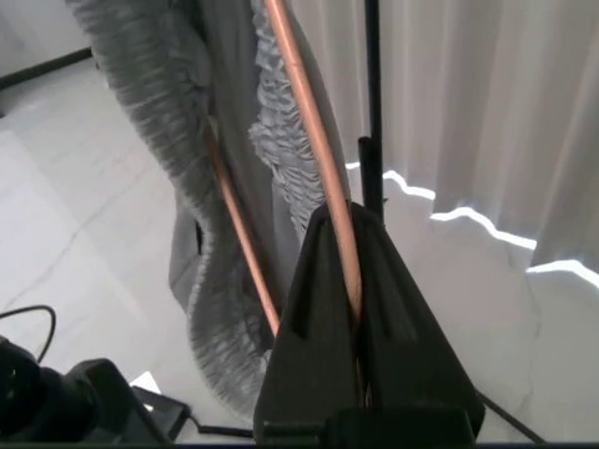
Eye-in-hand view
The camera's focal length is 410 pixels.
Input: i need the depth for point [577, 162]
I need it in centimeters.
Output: 112.8
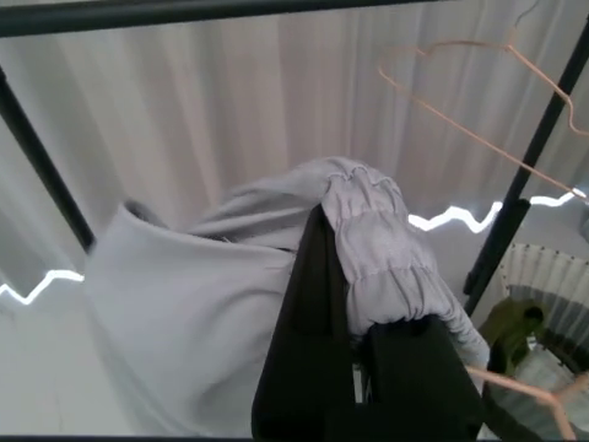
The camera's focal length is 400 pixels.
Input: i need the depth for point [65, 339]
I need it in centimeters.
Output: 139.9
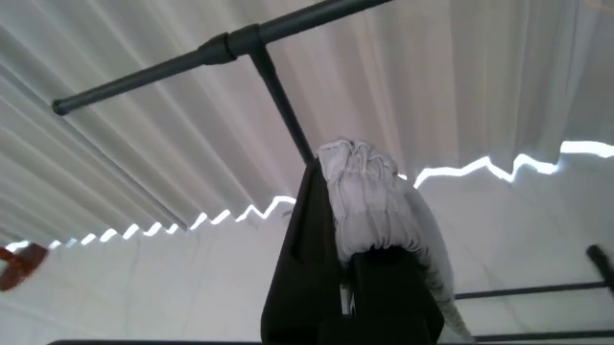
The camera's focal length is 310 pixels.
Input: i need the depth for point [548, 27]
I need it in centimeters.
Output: 98.0
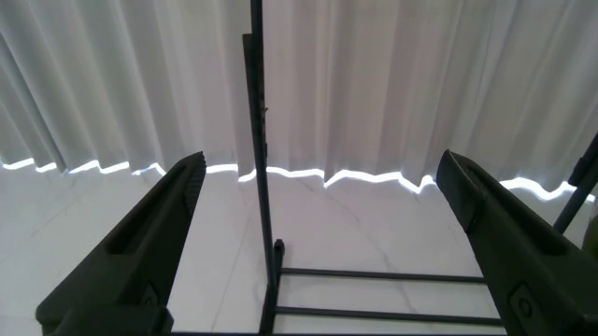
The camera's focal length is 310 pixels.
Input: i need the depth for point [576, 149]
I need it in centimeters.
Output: 131.2
